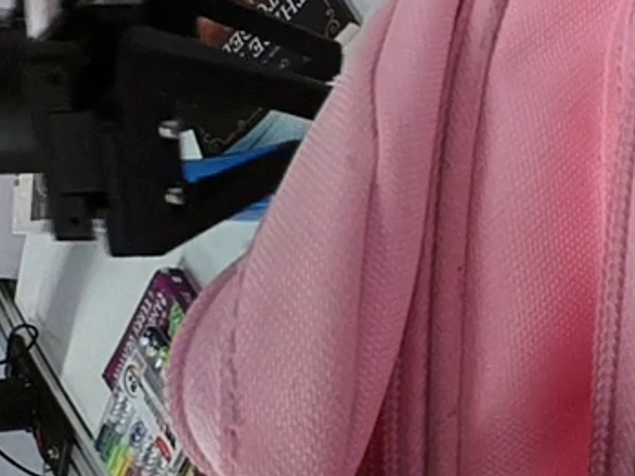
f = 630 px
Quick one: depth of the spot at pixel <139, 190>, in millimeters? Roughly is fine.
179 millimetres
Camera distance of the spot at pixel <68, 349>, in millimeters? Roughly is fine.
644 millimetres
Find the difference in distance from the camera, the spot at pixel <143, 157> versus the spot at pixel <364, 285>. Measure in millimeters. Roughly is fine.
84 millimetres
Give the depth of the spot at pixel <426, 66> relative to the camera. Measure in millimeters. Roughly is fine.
109 millimetres
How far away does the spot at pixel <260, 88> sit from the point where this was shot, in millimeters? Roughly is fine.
177 millimetres
